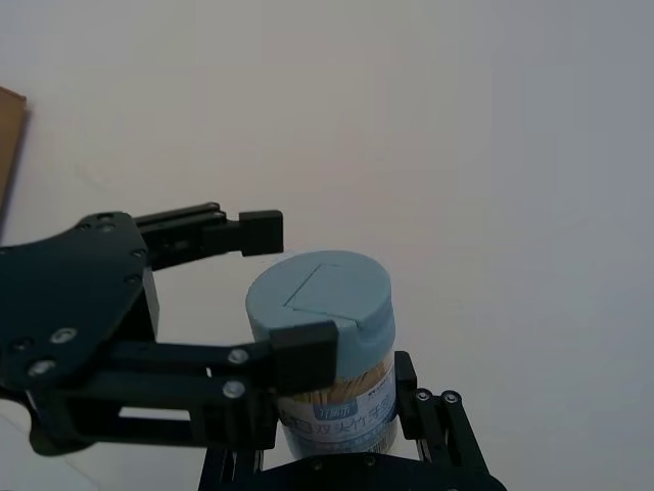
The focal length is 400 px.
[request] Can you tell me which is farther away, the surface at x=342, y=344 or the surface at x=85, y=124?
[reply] surface at x=85, y=124
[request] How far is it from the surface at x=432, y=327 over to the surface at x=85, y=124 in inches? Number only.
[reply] 22.2
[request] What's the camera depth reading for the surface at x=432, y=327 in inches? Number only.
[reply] 15.0
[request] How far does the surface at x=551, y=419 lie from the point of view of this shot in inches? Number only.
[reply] 13.2
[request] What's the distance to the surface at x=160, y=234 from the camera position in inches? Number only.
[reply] 6.2
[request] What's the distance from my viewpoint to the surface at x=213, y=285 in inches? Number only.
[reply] 19.1
